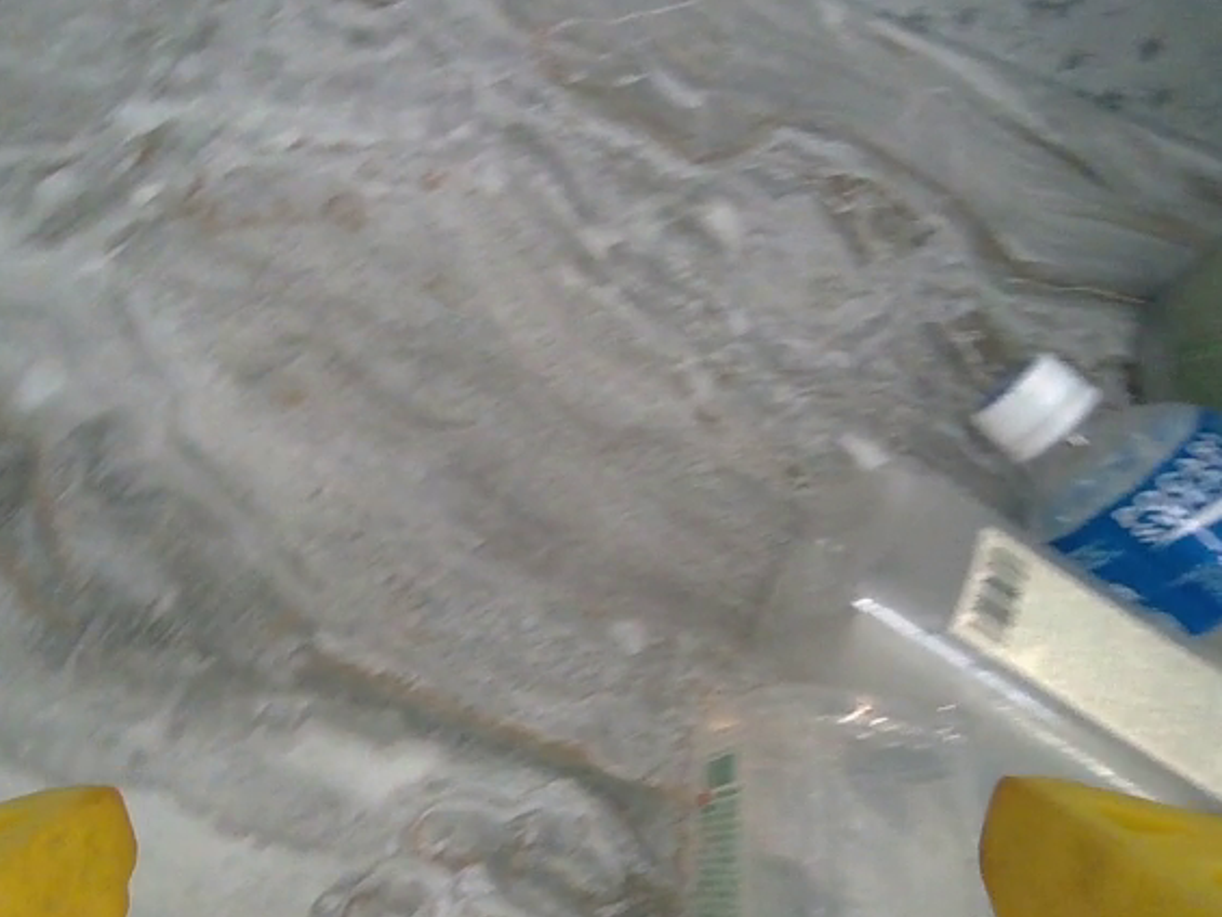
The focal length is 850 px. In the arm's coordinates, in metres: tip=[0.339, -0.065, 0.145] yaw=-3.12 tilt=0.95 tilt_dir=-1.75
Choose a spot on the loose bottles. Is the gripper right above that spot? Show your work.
Loose bottles: pixel (1071, 665)
Spot straight below the gripper: (414, 893)
Error right in the picture ≈ 0.147 m
Error up in the picture ≈ 0.049 m
Picture right, in the arm's axes = (cos(yaw), sin(yaw)) = (cos(-3.12), sin(-3.12)) = (-1.000, -0.022)
Picture up, in the arm's axes = (-sin(yaw), cos(yaw)) = (0.022, -1.000)
Move = error right × picture right + error up × picture up = 0.147 × (-1.000, -0.022) + 0.049 × (0.022, -1.000) = (-0.146, -0.052) m
New position = tip + move = (0.339, -0.065) + (-0.146, -0.052) = (0.193, -0.117) m
Length of the move = √((-0.146)² + (-0.052)²) = 0.155 m
Lined up (within 0.02 m)? 0.155 ≥ 0.02, so no
